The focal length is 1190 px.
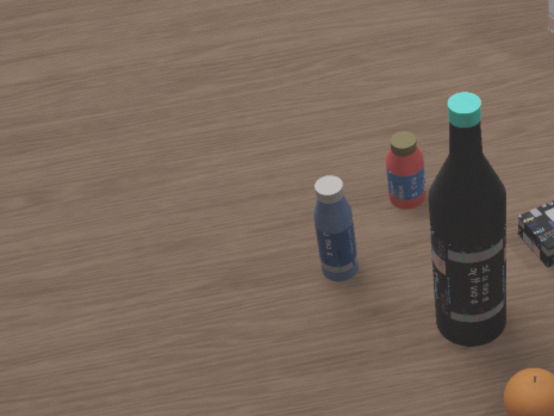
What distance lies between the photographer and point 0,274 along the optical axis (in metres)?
1.423

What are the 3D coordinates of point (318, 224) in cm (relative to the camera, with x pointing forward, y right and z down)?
(129.0, 4.5, 1.8)

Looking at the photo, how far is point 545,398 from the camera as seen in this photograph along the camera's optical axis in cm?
112.9

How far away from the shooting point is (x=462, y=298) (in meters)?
1.199

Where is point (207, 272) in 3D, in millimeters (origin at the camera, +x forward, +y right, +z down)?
(1380, -79, 74)

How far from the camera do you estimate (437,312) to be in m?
1.252

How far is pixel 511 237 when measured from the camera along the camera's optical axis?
135.5cm

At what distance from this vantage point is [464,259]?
3.801 ft

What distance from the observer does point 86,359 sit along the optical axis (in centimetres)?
131.1

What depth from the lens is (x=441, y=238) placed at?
115.7 centimetres

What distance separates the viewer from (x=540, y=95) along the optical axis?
1528 millimetres
